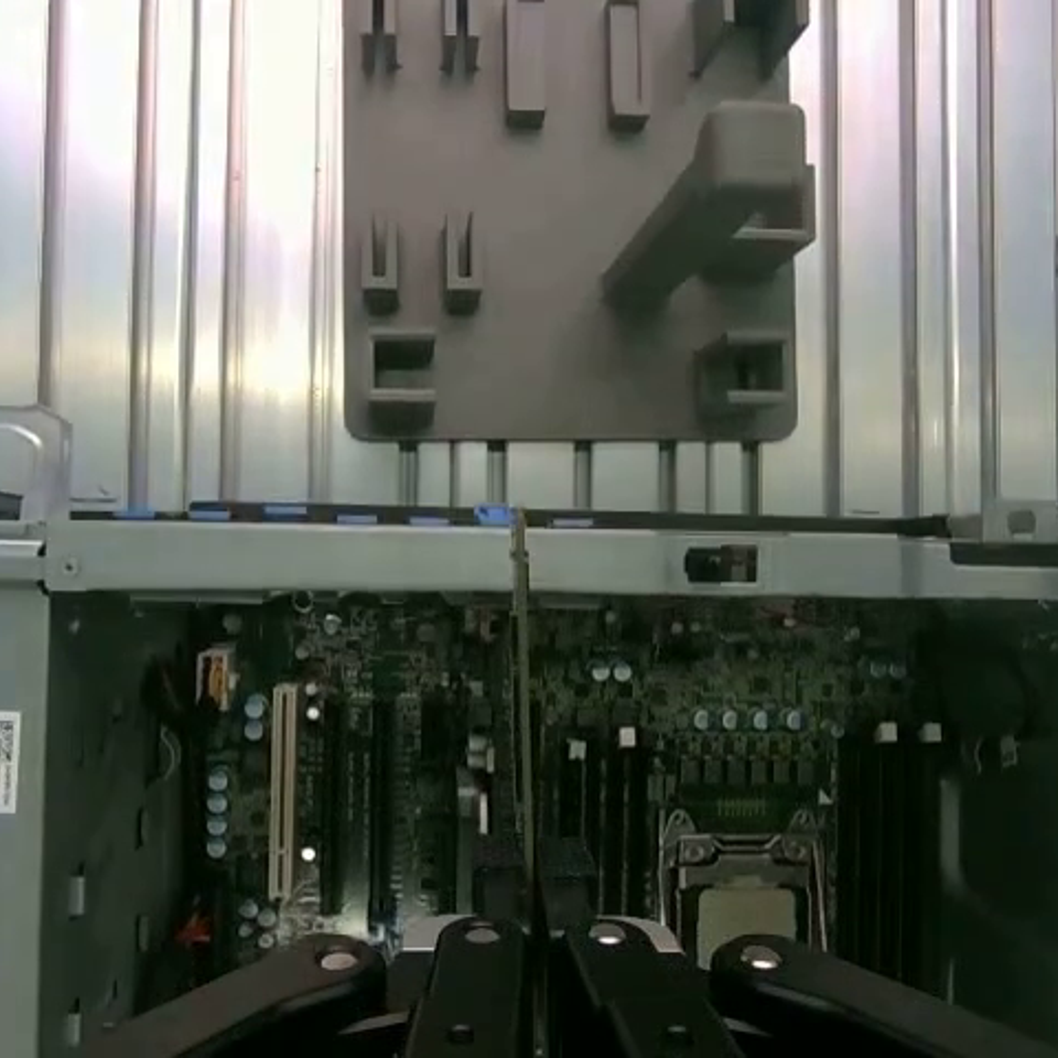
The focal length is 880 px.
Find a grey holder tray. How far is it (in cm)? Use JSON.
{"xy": [585, 197], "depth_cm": 39.6}
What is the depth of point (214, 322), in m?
0.388
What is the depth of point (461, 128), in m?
0.392
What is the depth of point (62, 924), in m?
0.235
